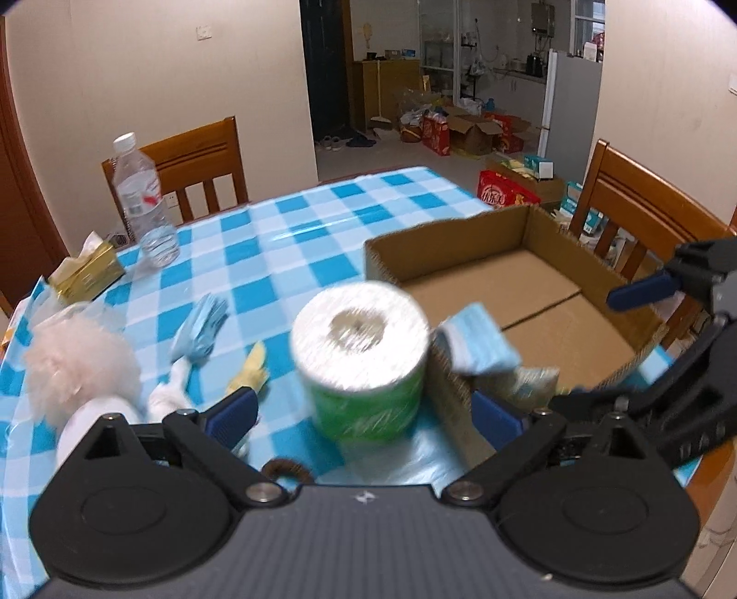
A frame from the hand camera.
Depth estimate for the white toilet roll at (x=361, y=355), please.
about 8.9 in
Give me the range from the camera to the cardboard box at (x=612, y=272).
about 12.7 in
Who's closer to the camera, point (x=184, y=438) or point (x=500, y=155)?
point (x=184, y=438)
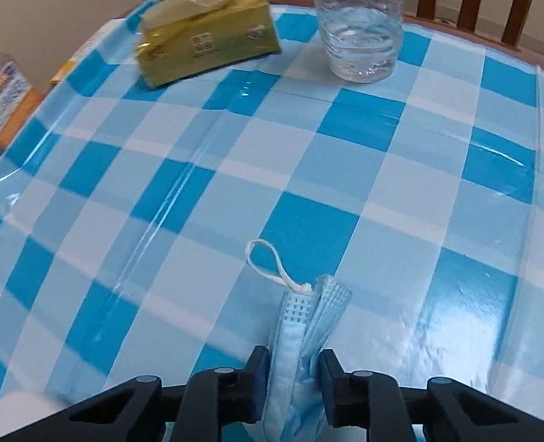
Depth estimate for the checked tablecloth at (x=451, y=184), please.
about 8.9 in
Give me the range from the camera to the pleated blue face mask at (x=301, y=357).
about 5.1 in
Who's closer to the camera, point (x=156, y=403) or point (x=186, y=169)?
point (x=156, y=403)
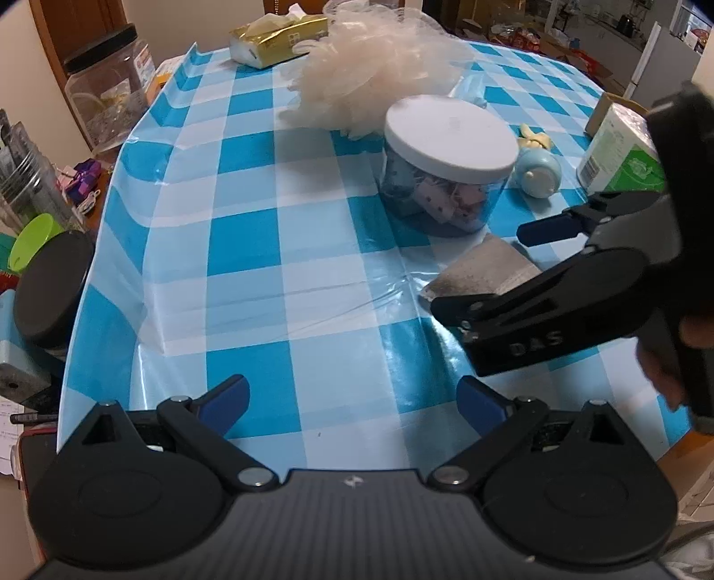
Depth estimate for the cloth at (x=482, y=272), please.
about 8.1 in
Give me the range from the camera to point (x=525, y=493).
about 1.9 in
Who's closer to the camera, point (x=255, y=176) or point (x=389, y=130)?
point (x=389, y=130)
